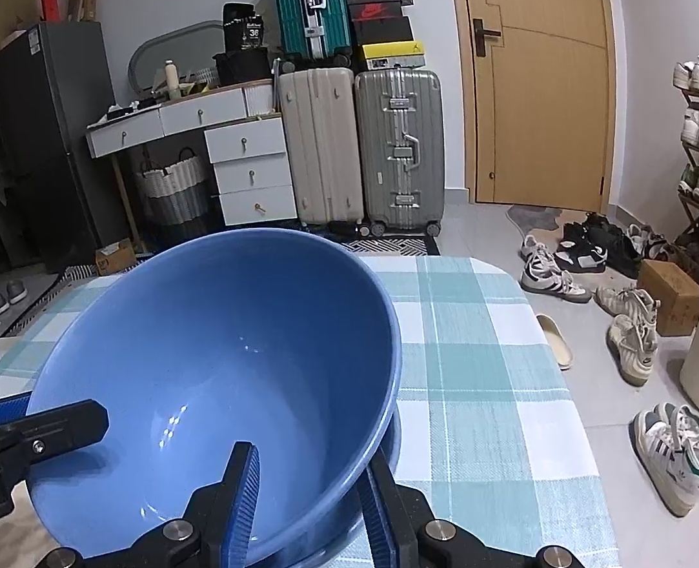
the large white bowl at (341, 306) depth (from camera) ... No large white bowl in view.
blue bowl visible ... True.
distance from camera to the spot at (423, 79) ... 1.404m.
